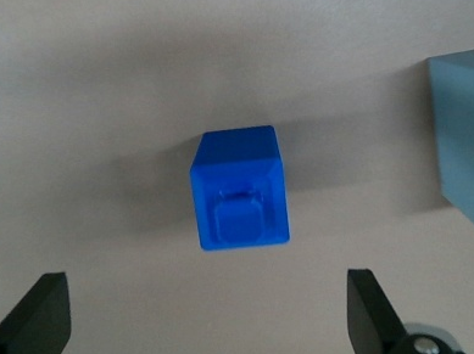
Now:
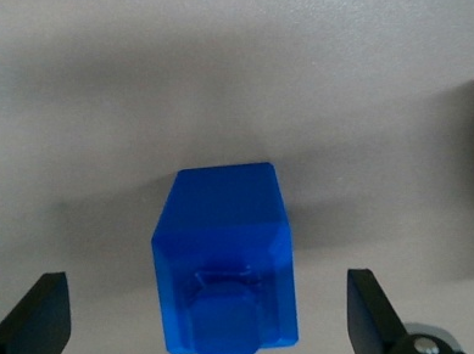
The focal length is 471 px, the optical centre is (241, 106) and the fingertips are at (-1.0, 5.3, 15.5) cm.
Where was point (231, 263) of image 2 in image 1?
[243, 186]
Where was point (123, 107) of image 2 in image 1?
[162, 86]
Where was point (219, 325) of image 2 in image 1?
[237, 221]
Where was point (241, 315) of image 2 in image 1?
[250, 214]
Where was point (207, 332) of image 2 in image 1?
[227, 225]
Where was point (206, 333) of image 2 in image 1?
[227, 225]
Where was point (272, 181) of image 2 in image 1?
[272, 137]
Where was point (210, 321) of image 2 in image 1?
[229, 218]
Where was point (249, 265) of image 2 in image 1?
[254, 186]
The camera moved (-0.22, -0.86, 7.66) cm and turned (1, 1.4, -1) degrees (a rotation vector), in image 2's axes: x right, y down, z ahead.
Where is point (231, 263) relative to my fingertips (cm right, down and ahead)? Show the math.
Match in image 1: (243, 186)
Lens distortion: small
Without the rotation = (243, 186) rotated by (-1, -1.4, 1) degrees = (230, 194)
Shift in y = 194 - 263 = -69 px
Pixels from centre = 194 - 106 = 88 px
Depth = (focal length * move down - pixels from centre * move ahead) / shift = (471 * (-0.86) - 88 * 7.66) / (-69) = (-405.06 - 674.08) / (-69) = -1079.14 / (-69) = 15.6 cm
Right of the camera = (x - centre x) * depth / focal length = (231 - 241) * 15.6 / 471 = -0.3 cm
Down from the camera = (y - centre y) * depth / focal length = (263 - 106) * 15.6 / 471 = 5.2 cm
From the fingertips = (right, down, depth) - fingertips = (-0.3, 5.2, 15.6) - (-1.0, 5.3, 15.5) = (0.7, -0.1, 0.1) cm
Would closing now pinch that exact spot? yes
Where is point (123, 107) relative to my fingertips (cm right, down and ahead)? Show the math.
Match in image 1: (162, 86)
Lens distortion: small
Without the rotation = (162, 86) rotated by (-1, -1.4, 1) degrees = (150, 93)
Shift in x = 150 - 123 = 27 px
Pixels from centre = 150 - 241 = -91 px
Depth = (focal length * move right - pixels from centre * move ahead) / shift = (471 * (-0.22) - (-91) * 7.66) / 27 = (-103.62 - (-697.06)) / 27 = 593.44 / 27 = 22.0 cm
Right of the camera = (x - centre x) * depth / focal length = (123 - 241) * 22.0 / 471 = -5.5 cm
Down from the camera = (y - centre y) * depth / focal length = (107 - 106) * 22.0 / 471 = 0.0 cm
From the fingertips = (right, down, depth) - fingertips = (-5.5, 0.0, 22.0) - (-1.0, 5.3, 15.5) = (-4.5, -5.3, 6.5) cm
Would closing now pinch that exact spot? no
